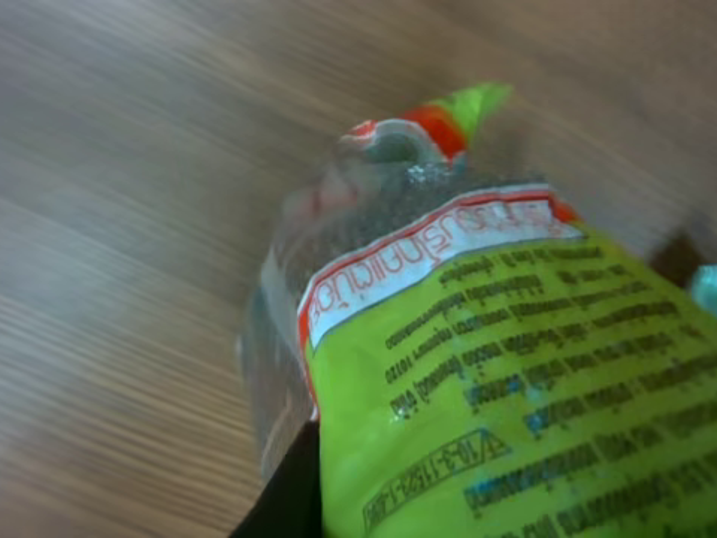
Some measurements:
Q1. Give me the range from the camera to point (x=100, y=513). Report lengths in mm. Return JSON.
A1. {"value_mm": 264}

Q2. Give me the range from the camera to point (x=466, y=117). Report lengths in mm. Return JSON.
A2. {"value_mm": 170}

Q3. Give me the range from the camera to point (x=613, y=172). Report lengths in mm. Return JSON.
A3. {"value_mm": 174}

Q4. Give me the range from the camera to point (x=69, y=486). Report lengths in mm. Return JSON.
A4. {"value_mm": 257}

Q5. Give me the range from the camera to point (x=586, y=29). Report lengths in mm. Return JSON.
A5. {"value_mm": 157}

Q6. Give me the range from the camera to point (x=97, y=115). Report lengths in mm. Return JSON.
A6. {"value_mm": 179}

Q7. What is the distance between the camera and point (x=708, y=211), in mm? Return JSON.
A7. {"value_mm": 177}

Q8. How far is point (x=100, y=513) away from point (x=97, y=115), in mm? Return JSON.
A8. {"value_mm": 215}

